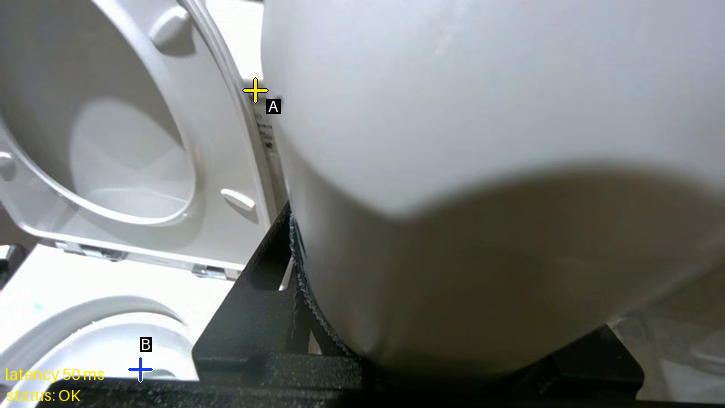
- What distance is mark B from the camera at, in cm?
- approx. 64.0 cm
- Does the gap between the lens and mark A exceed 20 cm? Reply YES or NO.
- YES
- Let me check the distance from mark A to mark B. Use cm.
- approx. 57.0 cm
